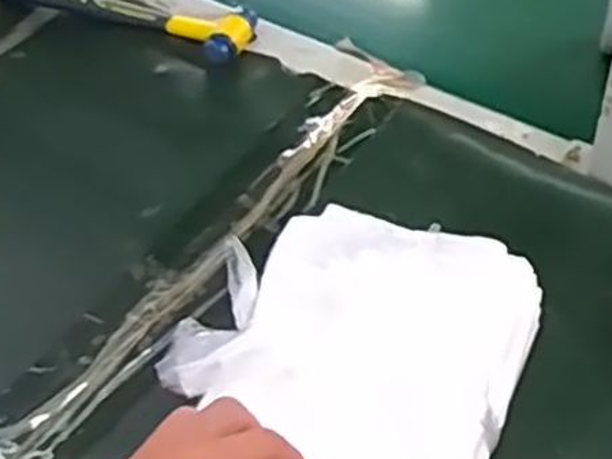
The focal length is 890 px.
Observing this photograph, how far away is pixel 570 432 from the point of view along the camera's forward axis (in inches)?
19.19

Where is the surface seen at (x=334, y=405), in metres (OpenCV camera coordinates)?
(0.014, 0.090, 0.453)

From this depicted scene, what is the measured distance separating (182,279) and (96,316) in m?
0.06

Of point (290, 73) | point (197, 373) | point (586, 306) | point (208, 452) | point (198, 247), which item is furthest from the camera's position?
point (290, 73)

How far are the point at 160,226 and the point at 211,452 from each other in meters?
0.27

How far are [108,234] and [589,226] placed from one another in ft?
1.07

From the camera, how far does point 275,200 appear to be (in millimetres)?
624

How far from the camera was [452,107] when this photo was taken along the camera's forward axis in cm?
66.3

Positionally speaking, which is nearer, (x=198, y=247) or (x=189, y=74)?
(x=198, y=247)

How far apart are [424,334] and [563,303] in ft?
0.35

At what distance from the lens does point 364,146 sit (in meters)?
0.64

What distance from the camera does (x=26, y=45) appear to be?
2.540 feet

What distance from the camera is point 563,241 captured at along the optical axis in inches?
22.17

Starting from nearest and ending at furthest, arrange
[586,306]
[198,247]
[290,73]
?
[586,306] → [198,247] → [290,73]

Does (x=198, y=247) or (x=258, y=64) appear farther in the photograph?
(x=258, y=64)

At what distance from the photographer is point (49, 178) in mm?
674

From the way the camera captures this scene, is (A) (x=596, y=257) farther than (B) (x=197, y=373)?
Yes

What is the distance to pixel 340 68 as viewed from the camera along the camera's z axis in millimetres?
719

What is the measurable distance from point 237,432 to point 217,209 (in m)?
0.26

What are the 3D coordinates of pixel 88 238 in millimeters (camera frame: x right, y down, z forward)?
(-149, 6, 623)

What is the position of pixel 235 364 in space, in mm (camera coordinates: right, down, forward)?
(-37, 71, 466)

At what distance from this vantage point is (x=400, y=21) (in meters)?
2.85

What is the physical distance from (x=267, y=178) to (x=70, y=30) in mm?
259
